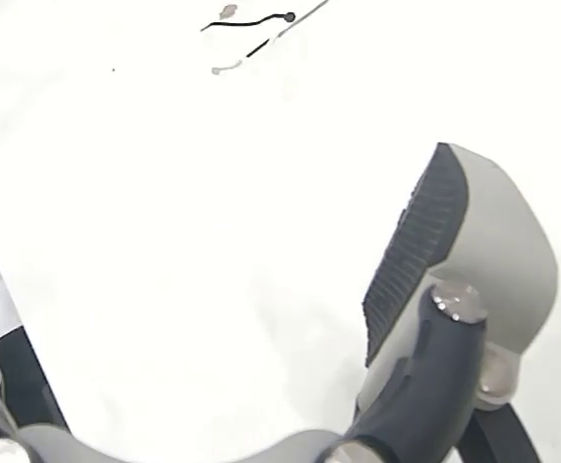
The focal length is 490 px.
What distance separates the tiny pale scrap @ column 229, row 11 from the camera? 12.2 in
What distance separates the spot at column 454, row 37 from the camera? 10.1 in
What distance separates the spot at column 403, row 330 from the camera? 3.4 in
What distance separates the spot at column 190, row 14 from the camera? 12.6 in
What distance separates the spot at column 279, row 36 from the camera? 11.5 in
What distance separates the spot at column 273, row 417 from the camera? 9.7 in
